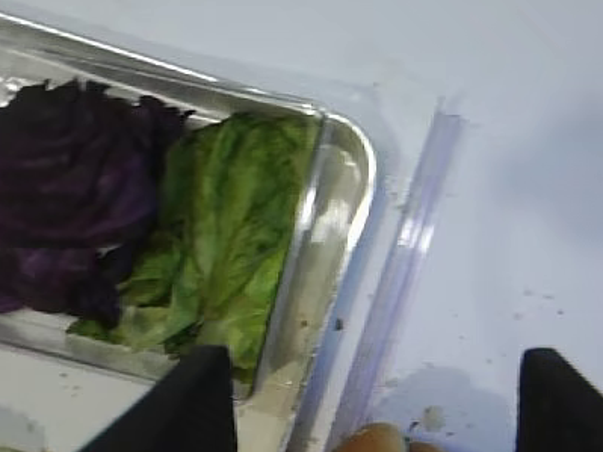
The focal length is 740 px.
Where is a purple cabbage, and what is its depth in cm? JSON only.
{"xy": [59, 167], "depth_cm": 32.8}
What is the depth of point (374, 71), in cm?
38.1
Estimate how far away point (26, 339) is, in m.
0.373
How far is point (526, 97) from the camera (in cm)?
37.4
